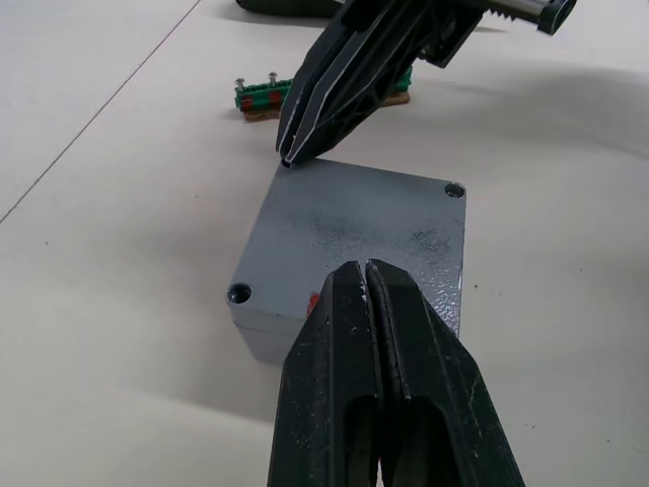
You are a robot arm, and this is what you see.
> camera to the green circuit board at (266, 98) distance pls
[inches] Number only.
9.4
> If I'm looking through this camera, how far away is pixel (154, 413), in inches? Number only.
5.6
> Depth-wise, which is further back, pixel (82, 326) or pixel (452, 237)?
pixel (82, 326)
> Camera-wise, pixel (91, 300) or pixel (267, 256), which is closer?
pixel (267, 256)
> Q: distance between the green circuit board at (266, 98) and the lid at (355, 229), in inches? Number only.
5.6
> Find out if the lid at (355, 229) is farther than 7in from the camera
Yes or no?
no
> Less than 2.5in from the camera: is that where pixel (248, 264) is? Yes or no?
no
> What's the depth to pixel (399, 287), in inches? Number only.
3.0
